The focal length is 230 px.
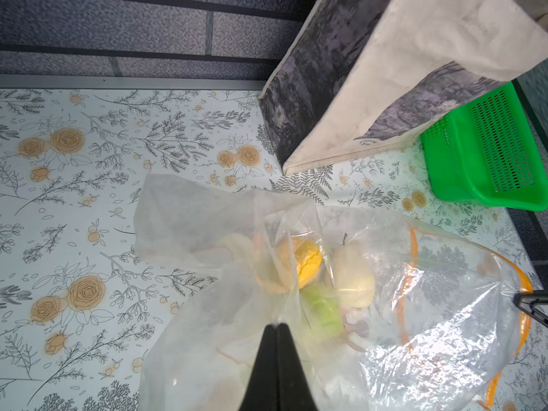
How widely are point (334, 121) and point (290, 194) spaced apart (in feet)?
0.47

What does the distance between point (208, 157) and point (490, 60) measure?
37.2 centimetres

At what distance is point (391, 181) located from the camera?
0.51 meters

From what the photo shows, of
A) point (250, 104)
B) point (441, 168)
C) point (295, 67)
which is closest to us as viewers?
point (295, 67)

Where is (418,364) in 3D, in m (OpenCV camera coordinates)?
(0.163, 0.167, 0.262)

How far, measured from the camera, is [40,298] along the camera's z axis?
0.907 ft

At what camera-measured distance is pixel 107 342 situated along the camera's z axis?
285 millimetres

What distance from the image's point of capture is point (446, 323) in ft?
0.88

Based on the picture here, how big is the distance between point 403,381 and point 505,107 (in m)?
0.69

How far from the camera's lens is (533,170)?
0.53 meters

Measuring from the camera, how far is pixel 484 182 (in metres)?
0.59

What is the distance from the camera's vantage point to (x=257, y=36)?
1.335ft

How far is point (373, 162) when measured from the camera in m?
0.51

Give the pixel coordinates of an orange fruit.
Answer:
[309,263]

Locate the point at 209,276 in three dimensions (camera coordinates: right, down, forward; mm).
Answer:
(-94, 97, 338)

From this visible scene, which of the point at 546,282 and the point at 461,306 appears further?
the point at 546,282

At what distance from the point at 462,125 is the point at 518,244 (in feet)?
1.04

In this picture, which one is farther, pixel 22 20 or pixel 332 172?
pixel 332 172
